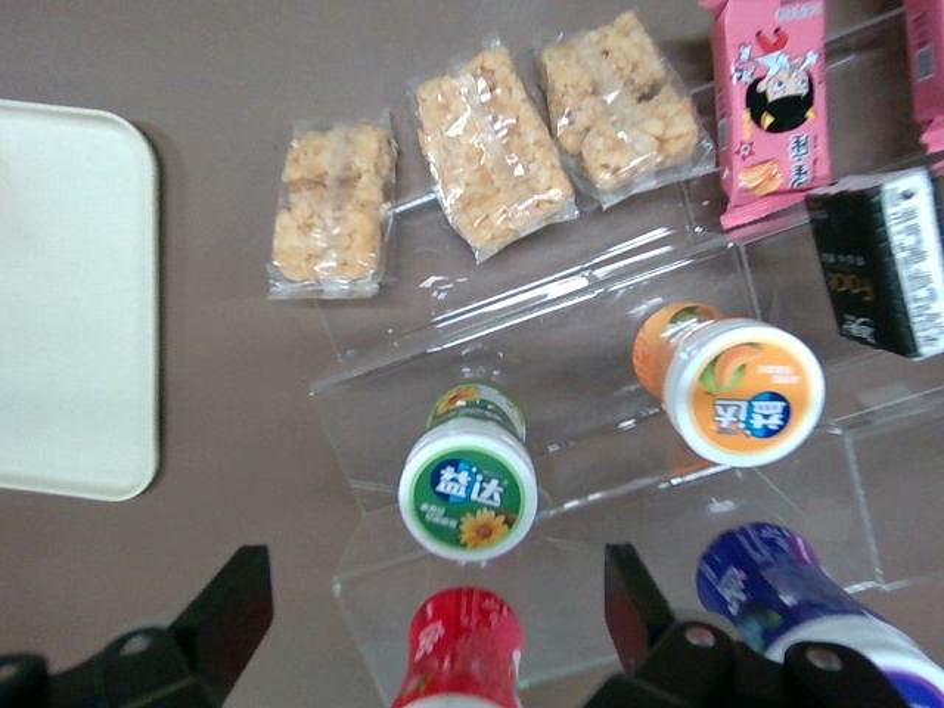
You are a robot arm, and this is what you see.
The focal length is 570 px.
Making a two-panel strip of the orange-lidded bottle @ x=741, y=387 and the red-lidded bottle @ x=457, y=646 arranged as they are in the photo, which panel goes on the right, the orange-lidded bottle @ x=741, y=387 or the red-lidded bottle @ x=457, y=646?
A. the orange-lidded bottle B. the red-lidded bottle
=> A. the orange-lidded bottle
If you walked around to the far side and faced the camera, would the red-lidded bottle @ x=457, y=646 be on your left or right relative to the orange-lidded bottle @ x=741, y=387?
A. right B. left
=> A. right
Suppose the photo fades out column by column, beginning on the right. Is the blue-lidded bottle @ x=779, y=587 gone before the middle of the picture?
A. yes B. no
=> A. yes
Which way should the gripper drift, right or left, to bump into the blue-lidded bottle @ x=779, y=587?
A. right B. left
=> A. right
